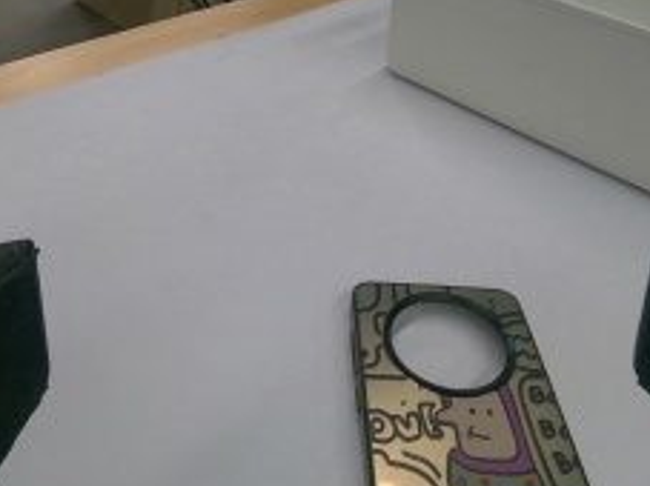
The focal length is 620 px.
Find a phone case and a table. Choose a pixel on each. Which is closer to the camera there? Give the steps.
Phone case: pixel (471, 441), depth: about 22.9 cm
Table: pixel (187, 207), depth: about 34.2 cm
Compare the depths: 22.9 < 34.2
Closer: phone case
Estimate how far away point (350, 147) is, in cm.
39.7
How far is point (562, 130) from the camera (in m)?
0.39
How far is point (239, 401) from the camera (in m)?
0.25
